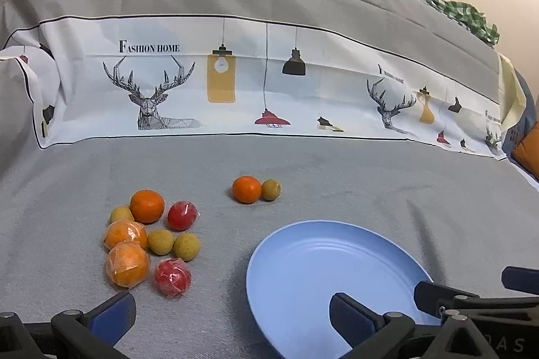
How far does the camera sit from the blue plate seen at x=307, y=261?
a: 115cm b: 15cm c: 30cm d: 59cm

c: 30cm

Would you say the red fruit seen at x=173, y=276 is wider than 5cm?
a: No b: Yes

a: No

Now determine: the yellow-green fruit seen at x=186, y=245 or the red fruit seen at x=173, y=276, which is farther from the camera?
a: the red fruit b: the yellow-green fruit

b: the yellow-green fruit

